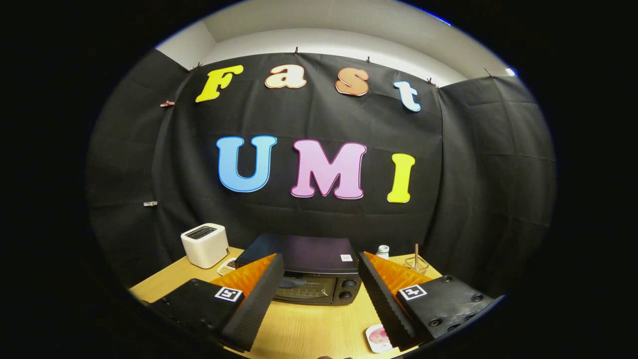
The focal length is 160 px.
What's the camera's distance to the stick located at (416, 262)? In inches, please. approx. 20.3 inches
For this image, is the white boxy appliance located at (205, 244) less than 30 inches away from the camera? yes
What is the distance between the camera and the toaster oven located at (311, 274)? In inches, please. approx. 12.7 inches
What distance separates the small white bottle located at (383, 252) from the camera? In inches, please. approx. 18.5 inches
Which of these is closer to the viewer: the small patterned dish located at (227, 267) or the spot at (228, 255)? the small patterned dish located at (227, 267)
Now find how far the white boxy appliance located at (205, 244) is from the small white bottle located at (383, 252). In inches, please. approx. 24.8 inches
